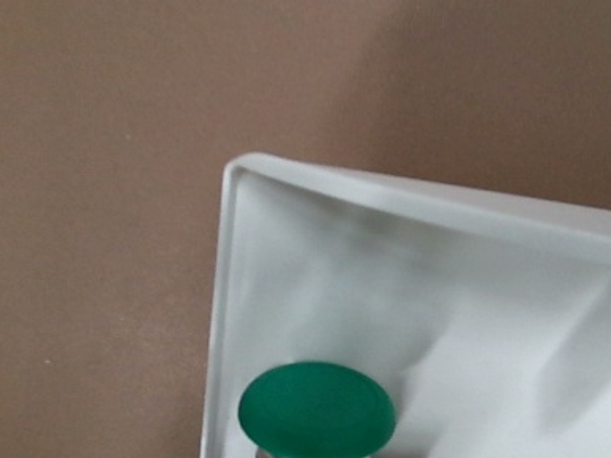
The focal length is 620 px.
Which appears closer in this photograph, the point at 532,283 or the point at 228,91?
the point at 532,283

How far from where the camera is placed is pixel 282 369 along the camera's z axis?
0.165m

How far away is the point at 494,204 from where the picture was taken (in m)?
0.116

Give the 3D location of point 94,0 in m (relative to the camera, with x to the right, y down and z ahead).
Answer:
(-0.073, -0.080, 0.229)

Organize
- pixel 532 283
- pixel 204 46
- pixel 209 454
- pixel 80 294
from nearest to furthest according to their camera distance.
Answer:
pixel 532 283, pixel 209 454, pixel 204 46, pixel 80 294

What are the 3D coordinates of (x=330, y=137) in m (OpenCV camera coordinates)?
(0.010, -0.034, 0.231)

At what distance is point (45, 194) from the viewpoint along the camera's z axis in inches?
9.82

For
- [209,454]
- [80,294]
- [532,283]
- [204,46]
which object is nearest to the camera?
[532,283]

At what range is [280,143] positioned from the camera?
23.4 cm

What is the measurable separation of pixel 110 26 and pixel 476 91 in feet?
0.436

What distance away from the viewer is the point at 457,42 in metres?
0.218

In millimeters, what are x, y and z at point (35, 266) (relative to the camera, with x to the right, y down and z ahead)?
(-108, 16, 257)

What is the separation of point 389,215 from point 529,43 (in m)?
0.100

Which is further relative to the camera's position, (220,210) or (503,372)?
(220,210)

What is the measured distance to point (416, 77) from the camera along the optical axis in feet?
0.730

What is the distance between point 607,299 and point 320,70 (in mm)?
126

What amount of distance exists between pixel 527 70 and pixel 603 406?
0.119 meters

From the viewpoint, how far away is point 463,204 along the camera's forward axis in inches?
4.45

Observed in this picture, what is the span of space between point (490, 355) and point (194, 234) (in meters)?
0.126

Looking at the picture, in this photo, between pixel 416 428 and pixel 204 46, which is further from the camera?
pixel 204 46

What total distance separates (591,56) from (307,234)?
0.415 ft

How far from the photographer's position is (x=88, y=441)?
0.903ft

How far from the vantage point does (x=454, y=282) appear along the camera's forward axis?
0.547ft
